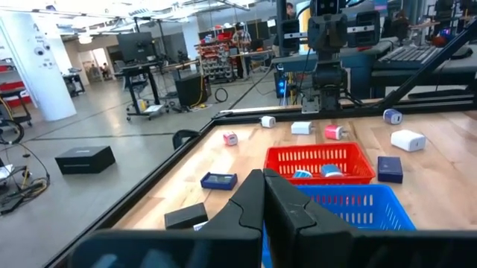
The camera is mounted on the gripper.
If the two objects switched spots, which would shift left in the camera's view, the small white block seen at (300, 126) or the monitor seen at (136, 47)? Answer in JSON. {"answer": "the small white block"}
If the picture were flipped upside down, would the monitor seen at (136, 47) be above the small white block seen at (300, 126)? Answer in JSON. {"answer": "no"}
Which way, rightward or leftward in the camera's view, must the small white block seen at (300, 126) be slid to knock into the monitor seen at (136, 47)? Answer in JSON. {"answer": "leftward"}
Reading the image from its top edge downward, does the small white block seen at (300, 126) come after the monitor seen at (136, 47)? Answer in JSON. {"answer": "yes"}
